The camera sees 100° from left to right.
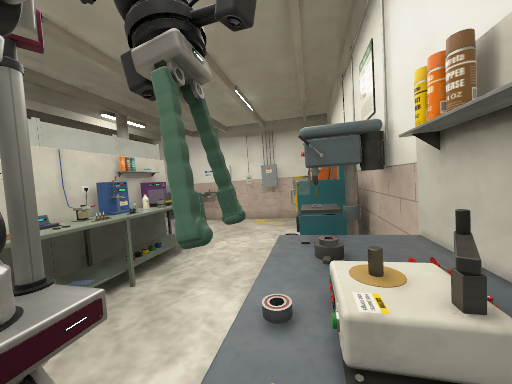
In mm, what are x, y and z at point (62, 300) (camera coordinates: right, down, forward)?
(-431, 242, 479)

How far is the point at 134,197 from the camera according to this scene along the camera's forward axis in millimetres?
3546

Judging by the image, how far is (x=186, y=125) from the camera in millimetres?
6221

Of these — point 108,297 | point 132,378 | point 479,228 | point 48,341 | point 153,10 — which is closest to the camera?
point 153,10

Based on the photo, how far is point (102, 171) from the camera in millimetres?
3023

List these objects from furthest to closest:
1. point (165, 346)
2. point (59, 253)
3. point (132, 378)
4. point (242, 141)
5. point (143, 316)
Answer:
point (242, 141) → point (59, 253) → point (143, 316) → point (165, 346) → point (132, 378)

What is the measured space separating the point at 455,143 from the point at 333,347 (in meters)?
0.817

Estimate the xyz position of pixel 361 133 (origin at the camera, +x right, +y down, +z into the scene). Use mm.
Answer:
(738, -409, 1504)

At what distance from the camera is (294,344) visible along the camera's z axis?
1.366ft

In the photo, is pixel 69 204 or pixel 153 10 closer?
pixel 153 10

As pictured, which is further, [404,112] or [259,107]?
[259,107]

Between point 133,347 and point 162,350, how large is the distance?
244 mm

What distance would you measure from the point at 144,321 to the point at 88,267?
1.388m

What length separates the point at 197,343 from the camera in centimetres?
160.5

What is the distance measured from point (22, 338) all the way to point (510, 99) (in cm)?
110.6

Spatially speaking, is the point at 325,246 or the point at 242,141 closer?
the point at 325,246

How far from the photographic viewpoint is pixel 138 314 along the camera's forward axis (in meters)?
2.027

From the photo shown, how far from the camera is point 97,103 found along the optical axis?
3.856 meters

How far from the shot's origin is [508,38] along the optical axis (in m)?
0.547

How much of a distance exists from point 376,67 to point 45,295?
2.187 meters

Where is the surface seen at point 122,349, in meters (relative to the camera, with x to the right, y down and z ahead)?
(-0.991, 1.170, 1.597)

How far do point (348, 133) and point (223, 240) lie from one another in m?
3.500

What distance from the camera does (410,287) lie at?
40.7 cm
